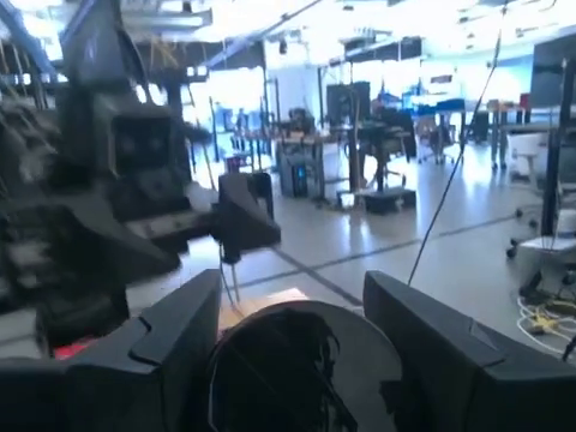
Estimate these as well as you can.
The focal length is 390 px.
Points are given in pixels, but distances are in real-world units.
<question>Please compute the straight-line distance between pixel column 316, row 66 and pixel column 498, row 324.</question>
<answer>3.92 m.</answer>
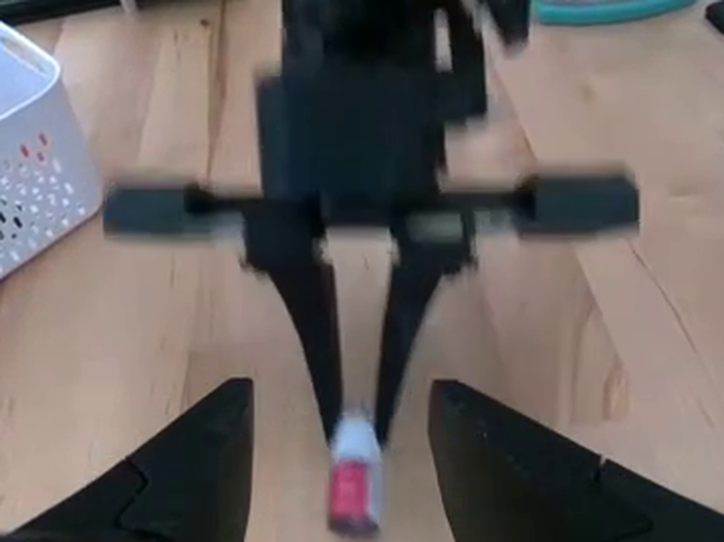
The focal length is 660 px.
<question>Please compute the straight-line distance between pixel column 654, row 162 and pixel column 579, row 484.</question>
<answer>0.32 m.</answer>
